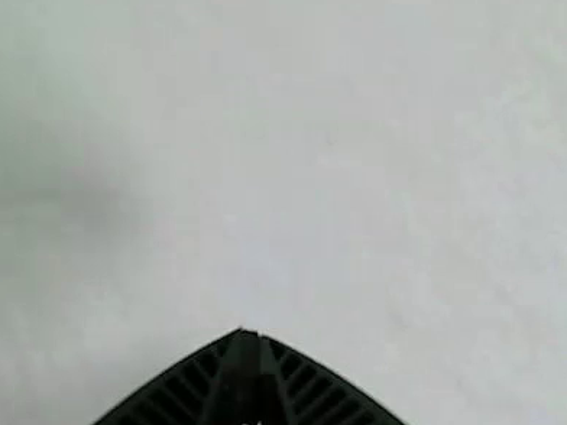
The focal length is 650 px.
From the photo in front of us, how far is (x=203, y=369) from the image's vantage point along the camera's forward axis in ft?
0.377

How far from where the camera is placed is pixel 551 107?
0.154 metres

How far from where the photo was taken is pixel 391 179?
0.525ft

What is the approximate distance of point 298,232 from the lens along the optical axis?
0.164 metres

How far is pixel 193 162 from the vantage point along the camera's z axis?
0.160 metres

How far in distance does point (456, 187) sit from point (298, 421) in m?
0.082

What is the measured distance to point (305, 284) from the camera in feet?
0.552

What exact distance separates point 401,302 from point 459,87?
5.5 cm

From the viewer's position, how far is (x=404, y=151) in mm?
158

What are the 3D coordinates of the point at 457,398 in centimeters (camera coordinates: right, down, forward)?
(4.8, 5.1, 17.6)

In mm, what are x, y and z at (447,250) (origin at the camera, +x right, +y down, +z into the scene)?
(42, 10, 165)

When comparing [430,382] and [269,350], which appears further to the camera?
[430,382]

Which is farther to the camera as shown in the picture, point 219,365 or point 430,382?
point 430,382

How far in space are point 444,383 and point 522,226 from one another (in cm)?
4.8

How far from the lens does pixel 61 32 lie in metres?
0.153

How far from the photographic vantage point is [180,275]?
0.169 metres

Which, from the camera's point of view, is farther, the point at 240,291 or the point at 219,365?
the point at 240,291

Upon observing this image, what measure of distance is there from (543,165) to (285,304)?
7.2 centimetres

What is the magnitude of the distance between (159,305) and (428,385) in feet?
0.249

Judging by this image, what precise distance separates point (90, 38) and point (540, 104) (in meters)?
0.105

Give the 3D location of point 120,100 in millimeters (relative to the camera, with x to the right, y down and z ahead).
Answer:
(-38, -26, 157)
